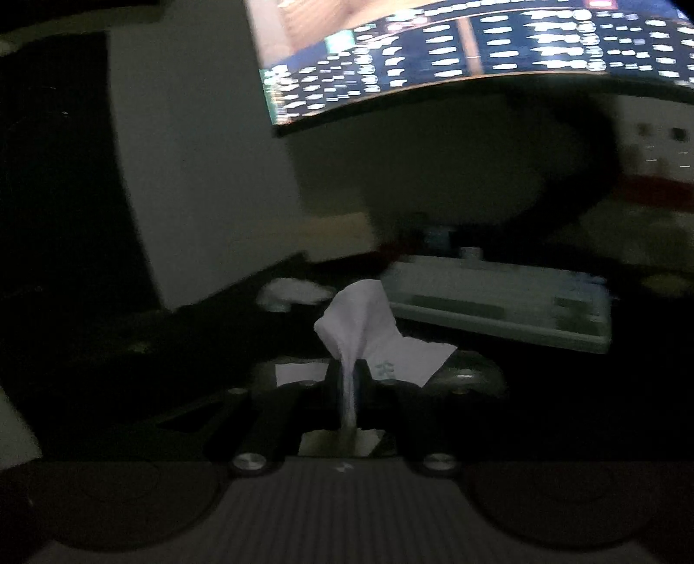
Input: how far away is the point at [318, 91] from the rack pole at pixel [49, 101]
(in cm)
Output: not in frame
Input: Camera-to-crumpled white wad at pixel [295, 292] range, in cm?
Output: 47.7
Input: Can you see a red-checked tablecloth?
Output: no
